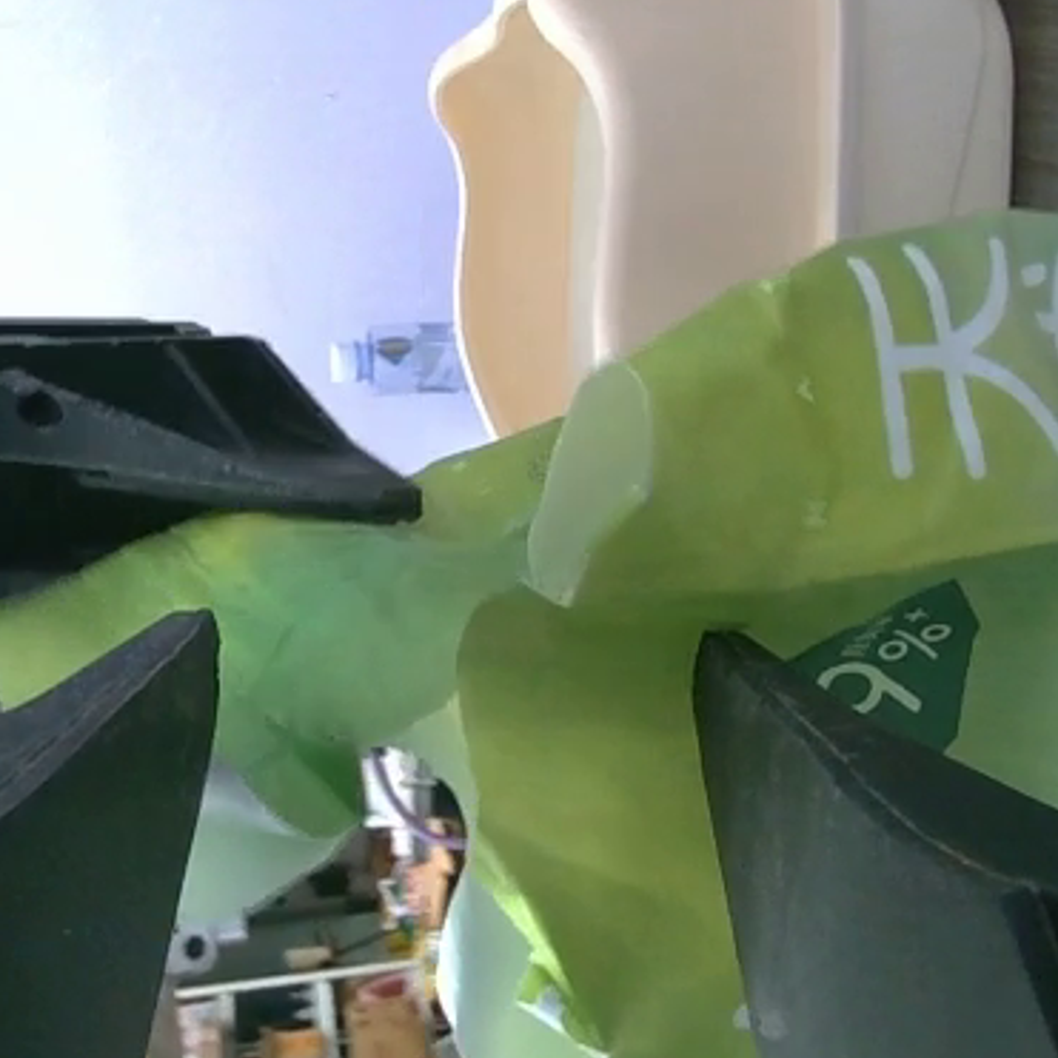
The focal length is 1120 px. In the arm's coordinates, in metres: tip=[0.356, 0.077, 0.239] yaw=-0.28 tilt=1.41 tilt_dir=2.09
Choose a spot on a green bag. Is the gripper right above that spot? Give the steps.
Green bag: at (1025, 471)
Spot straight below the gripper: right of the image
Gap right in the image ≈ 0.016 m, ignoring height (the point only appears left of the landing spot because of the viewpoint)
Gap up in the image ≈ 0.022 m
Image right, in the arm's axes = (cos(yaw), sin(yaw)) = (cos(-0.28), sin(-0.28)) = (0.961, -0.276)
Image up, in the arm's axes = (-sin(yaw), cos(yaw)) = (0.276, 0.961)
Move = gap right × image right + gap up × image up = 0.016 × (0.961, -0.276) + 0.022 × (0.276, 0.961) = (0.021, 0.017) m
Target = tip + move = (0.356, 0.077) + (0.021, 0.017) = (0.377, 0.094) m
Distance to move = √(0.021² + 0.017²) = 0.027 m
Lined up (within 0.02 m)? 0.027 ≥ 0.02, so no
